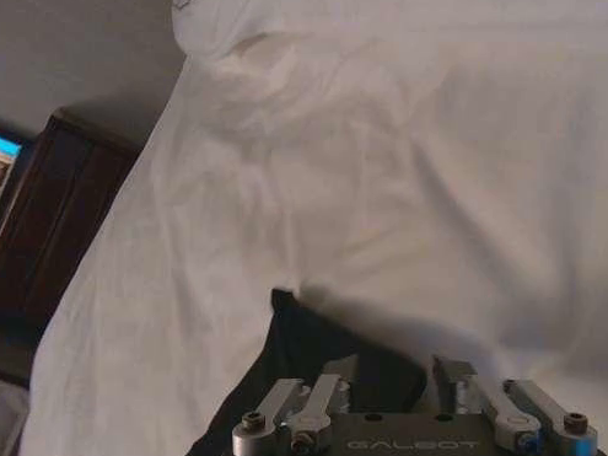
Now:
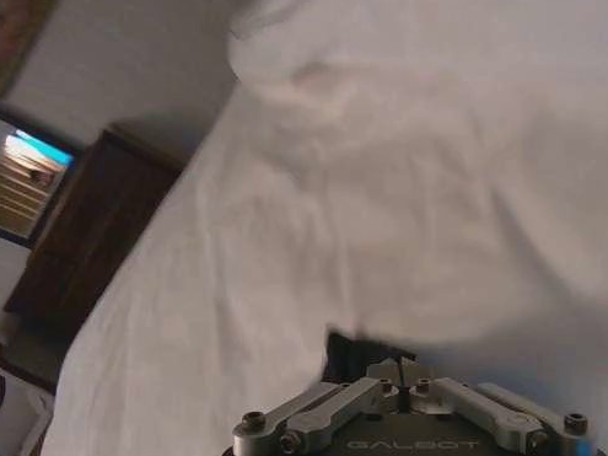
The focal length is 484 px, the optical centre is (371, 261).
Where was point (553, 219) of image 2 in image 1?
[465, 167]
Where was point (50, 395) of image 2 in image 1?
[26, 390]
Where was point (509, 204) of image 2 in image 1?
[429, 157]
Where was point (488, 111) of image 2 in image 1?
[412, 69]
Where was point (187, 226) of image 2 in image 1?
[144, 208]
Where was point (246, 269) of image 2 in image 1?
[200, 244]
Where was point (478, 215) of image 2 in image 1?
[404, 170]
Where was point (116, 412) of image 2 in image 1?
[88, 396]
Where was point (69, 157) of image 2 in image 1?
[19, 148]
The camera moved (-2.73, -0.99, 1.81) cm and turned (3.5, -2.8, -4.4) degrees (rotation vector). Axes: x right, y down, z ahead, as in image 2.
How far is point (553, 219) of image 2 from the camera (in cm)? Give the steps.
Match in image 1: (465, 167)
Lens distortion: small
With the camera's turn undone = (465, 167) rotated by (-3.5, 2.8, 4.4) degrees = (495, 205)
Parallax in x = 495 - 553 = -58 px
Pixels from centre = 495 - 371 = 124 px
Depth = (focal length * move right - pixels from centre * move ahead) / parallax = (484 * (-2.73) - 124 * 1.81) / (-58) = (-1321.32 - 224.44) / (-58) = -1545.76 / (-58) = 26.7 cm
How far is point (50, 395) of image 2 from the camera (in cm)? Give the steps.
Match in image 1: (26, 390)
Lens distortion: small
With the camera's turn undone = (26, 390) rotated by (-3.5, 2.8, 4.4) degrees = (46, 392)
Parallax in x = 46 - 50 = -4 px, too small to triangulate
Depth ≈ 262.2 cm
